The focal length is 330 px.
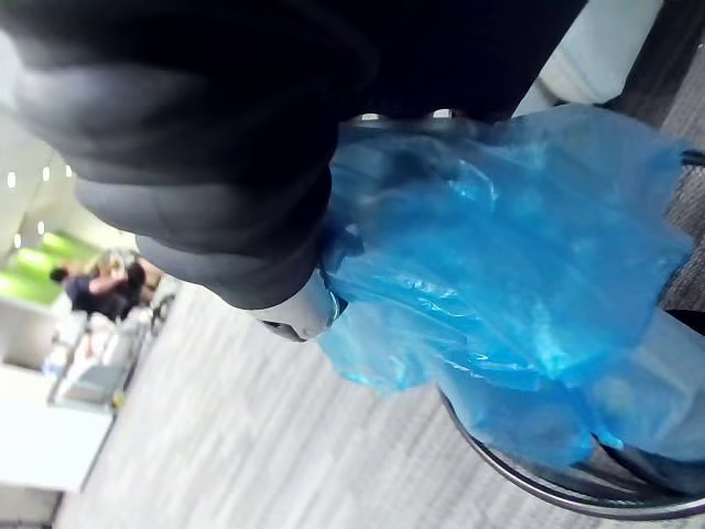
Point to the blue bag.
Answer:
(507, 276)

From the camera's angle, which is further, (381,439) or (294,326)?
(381,439)

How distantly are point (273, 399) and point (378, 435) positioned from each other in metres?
0.53

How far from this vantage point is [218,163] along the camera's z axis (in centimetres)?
6.0

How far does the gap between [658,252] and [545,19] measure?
0.243 feet

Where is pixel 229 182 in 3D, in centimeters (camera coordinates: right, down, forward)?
(-2.2, -1.8, 6.4)

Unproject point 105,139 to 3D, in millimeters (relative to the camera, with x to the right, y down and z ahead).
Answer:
(-40, -23, 56)

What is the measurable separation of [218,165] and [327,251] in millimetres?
43

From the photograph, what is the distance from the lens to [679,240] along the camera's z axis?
0.10 m

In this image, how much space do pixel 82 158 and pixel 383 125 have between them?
7.4 cm

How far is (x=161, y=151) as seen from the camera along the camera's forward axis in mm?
58

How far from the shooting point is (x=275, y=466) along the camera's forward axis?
103.0cm

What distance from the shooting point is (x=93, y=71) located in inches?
3.48

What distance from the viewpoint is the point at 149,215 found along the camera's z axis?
7.7 cm

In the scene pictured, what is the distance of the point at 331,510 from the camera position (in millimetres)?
816

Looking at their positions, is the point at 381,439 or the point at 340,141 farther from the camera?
the point at 381,439

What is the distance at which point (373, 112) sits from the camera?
0.322 ft

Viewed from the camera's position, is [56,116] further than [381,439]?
No
